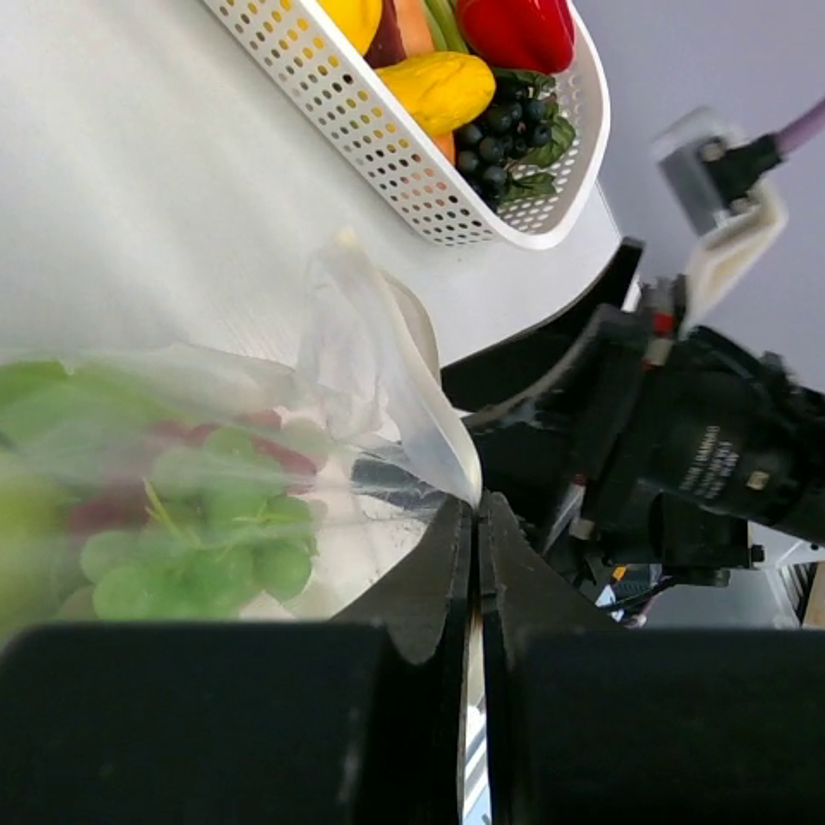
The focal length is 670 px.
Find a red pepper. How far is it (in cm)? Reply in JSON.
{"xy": [511, 33], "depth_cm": 48.0}
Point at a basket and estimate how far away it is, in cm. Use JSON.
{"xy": [289, 35], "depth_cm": 36.8}
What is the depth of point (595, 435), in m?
0.208
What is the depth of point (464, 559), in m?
0.101
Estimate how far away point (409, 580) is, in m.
0.092
